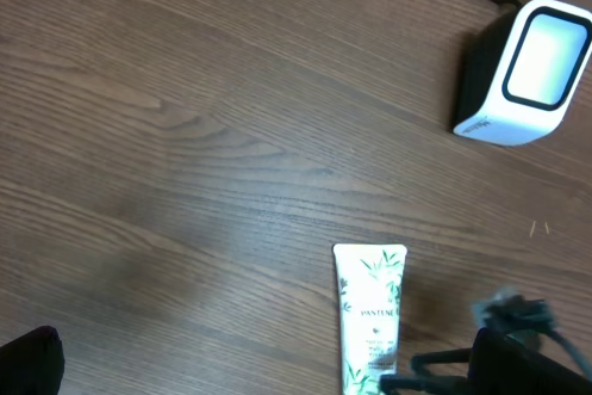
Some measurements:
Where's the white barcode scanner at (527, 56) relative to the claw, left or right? right
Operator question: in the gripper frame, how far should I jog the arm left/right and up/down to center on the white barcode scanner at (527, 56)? 251 mm right, 45 mm up
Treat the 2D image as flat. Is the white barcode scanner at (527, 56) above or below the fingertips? above
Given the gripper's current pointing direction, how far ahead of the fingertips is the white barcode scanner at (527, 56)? 317 mm
